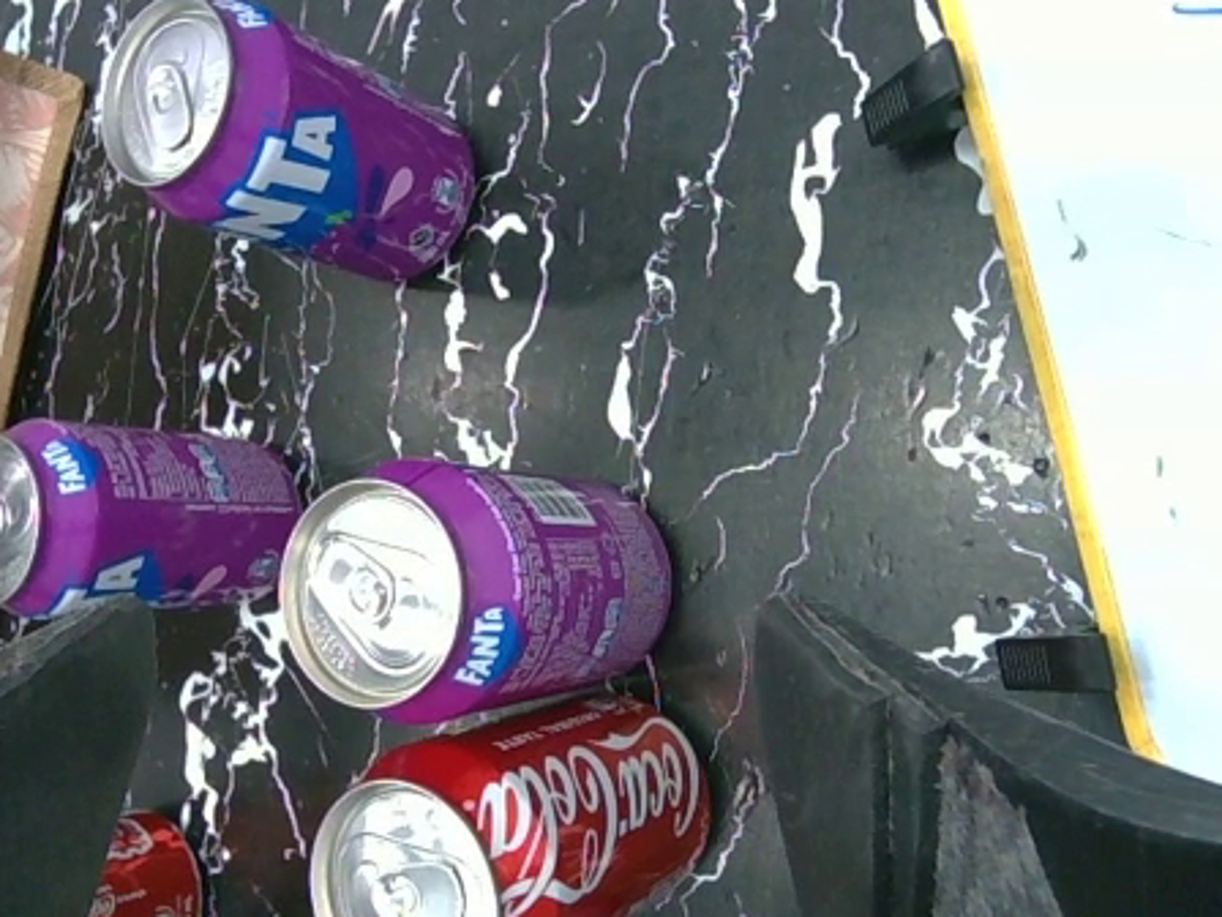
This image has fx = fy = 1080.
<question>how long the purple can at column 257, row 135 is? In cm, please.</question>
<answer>I'd say 11.9 cm.</answer>
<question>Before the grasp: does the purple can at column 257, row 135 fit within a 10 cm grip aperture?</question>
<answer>Yep.</answer>
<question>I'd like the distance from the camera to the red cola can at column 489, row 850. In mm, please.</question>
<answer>Around 235 mm.</answer>
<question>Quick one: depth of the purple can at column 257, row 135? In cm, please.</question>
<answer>Close to 29.4 cm.</answer>
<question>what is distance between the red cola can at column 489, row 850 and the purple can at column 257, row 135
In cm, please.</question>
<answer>19.7 cm</answer>
